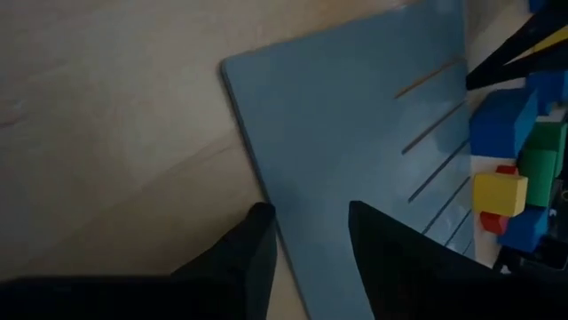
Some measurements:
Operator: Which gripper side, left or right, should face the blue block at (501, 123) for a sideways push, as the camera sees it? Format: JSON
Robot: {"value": "right"}
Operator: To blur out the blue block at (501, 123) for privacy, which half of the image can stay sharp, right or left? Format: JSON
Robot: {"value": "left"}
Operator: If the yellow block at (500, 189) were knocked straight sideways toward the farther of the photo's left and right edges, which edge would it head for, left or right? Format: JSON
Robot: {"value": "left"}
